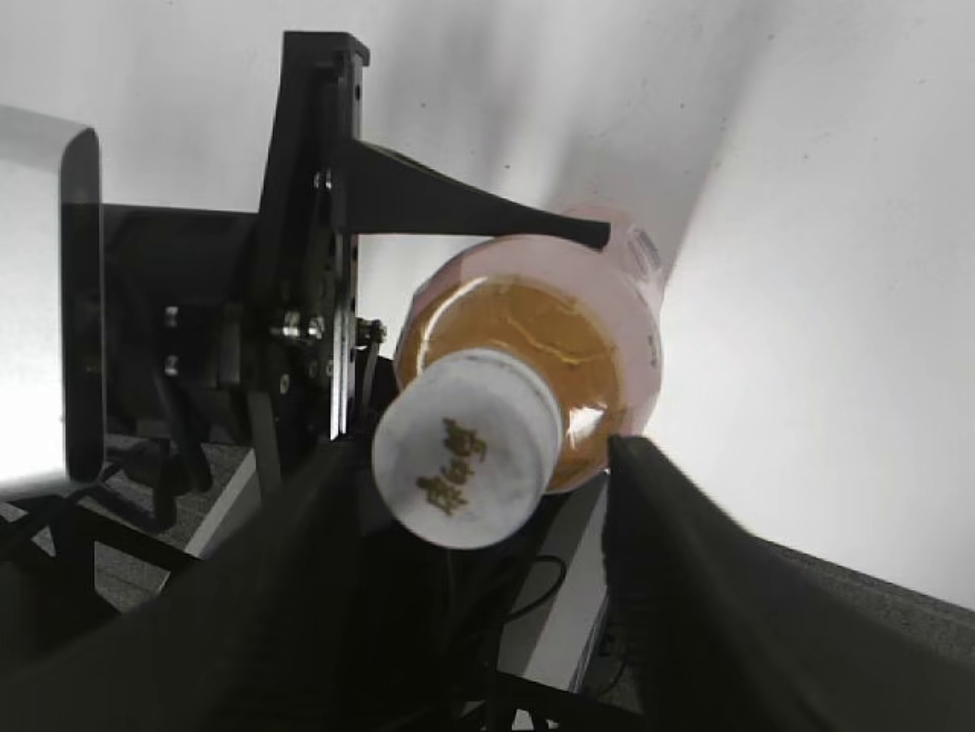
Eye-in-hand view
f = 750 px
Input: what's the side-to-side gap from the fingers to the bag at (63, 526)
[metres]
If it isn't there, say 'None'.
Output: None
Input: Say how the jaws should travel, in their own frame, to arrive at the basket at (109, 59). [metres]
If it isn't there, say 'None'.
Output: None
